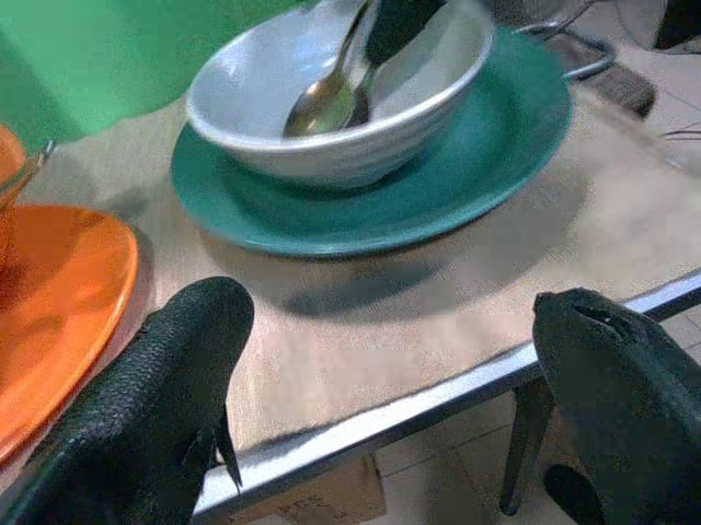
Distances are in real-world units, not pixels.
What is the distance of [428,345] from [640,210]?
0.394 feet

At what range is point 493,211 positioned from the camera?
0.224 metres

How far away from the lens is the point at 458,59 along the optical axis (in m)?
0.226

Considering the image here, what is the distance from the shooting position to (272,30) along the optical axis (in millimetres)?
273

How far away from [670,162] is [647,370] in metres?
0.206

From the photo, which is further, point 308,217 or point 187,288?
point 308,217

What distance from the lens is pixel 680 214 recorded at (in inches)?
7.95

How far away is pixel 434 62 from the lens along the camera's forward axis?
245 mm

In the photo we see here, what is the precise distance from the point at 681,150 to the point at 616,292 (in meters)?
0.100

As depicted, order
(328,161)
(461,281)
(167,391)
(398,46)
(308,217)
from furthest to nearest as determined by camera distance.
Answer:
(398,46) → (308,217) → (461,281) → (328,161) → (167,391)

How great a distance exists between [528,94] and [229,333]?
226 mm

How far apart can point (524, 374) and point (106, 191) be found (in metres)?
0.295

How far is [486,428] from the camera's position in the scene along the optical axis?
0.792 m

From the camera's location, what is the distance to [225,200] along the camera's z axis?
23.7 cm

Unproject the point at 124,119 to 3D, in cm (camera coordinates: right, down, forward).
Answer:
(-19.7, -12.5, 38.1)

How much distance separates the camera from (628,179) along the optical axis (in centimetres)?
22.1

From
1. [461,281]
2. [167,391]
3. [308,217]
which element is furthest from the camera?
[308,217]

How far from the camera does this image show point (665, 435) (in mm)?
61

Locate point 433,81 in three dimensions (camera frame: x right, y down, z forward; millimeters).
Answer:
(42, -99, 241)

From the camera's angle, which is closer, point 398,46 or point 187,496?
point 187,496

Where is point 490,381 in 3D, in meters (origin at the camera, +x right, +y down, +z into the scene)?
(0.053, 0.045, 0.175)

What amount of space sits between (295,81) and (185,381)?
0.254 metres

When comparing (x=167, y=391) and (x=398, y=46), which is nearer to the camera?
(x=167, y=391)
